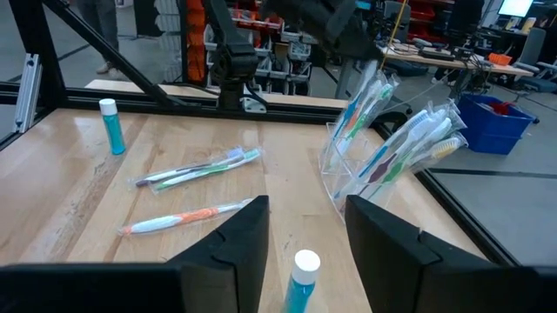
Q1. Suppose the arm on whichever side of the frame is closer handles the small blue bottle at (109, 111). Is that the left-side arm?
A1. yes

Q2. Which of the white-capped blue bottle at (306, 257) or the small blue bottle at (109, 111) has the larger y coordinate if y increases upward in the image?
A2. the small blue bottle

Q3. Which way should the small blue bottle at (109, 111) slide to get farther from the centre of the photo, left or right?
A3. left

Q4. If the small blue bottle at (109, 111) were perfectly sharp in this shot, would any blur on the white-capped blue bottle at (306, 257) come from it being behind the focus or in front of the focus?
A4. in front of the focus

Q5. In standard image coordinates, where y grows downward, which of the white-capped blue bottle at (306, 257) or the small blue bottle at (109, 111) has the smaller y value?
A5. the small blue bottle

